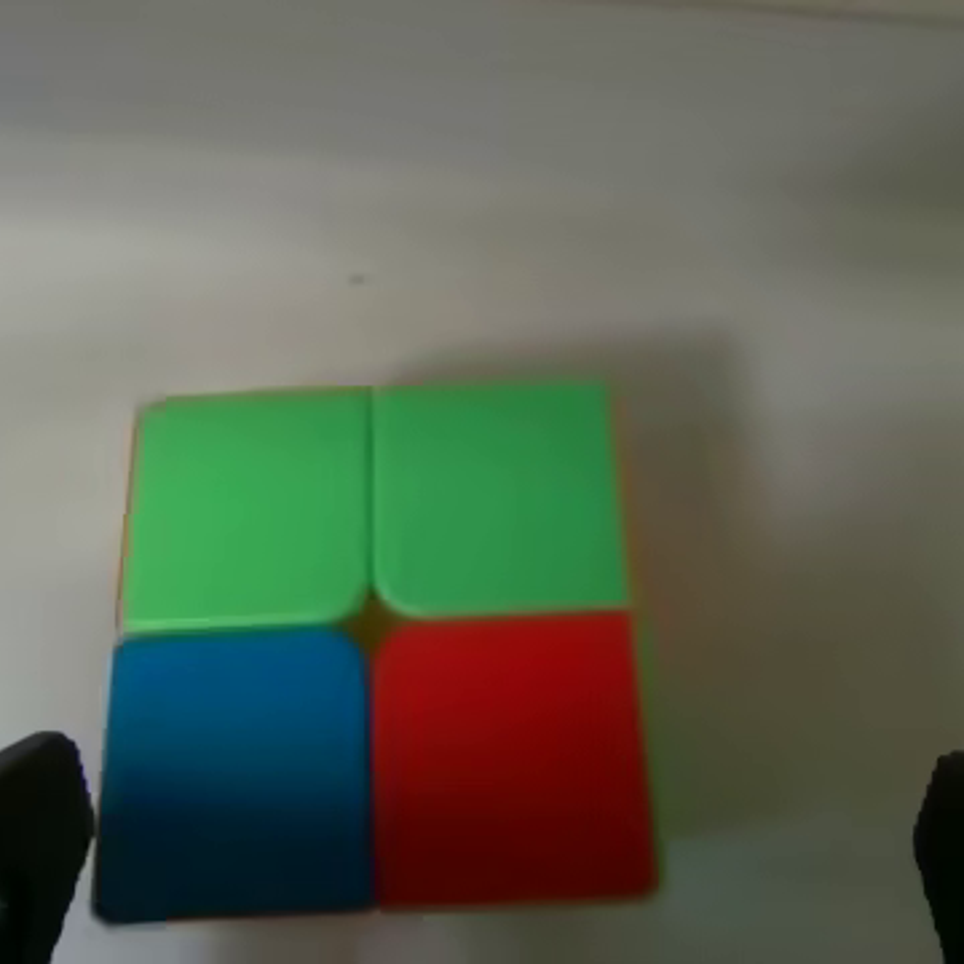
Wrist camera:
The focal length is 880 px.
To grasp the puzzle cube @ column 378, row 657, the jaws have to slide left.
